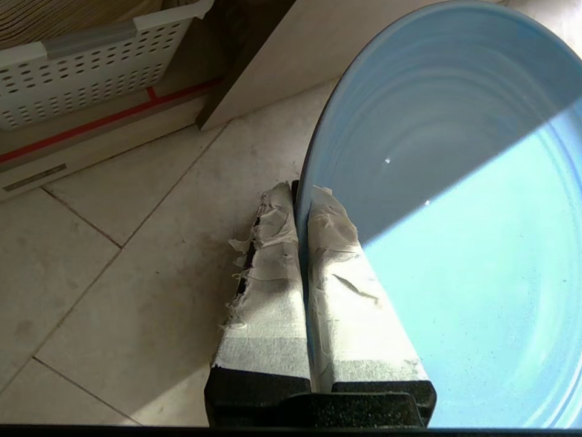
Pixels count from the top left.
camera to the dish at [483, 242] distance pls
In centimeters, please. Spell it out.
eighteen centimetres
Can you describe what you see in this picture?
Your tape-wrapped gripper fingers are on either side of the rim of a light blue round dish, above a tiled floor with a white perforated basket at the upper left.
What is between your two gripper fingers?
The rim of the blue round dish
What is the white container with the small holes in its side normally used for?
It is normally used for storing and organising things.
